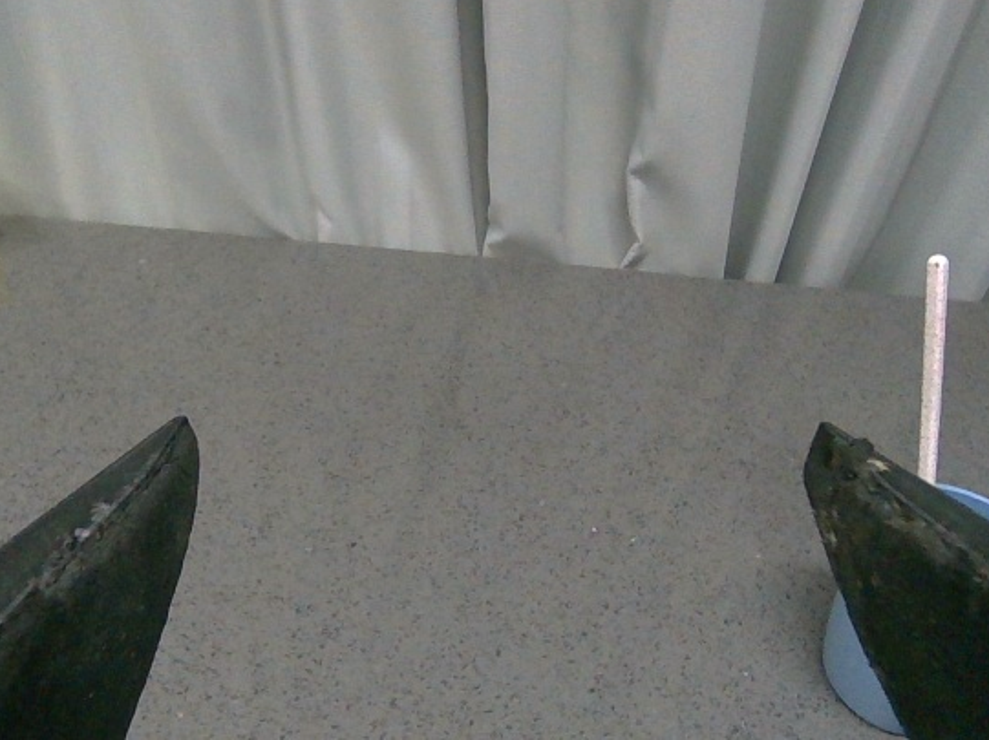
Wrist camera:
**Question:** fingers to the stick how far
Give it in cm. Answer in JSON.
**Answer:** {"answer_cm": 27.3}

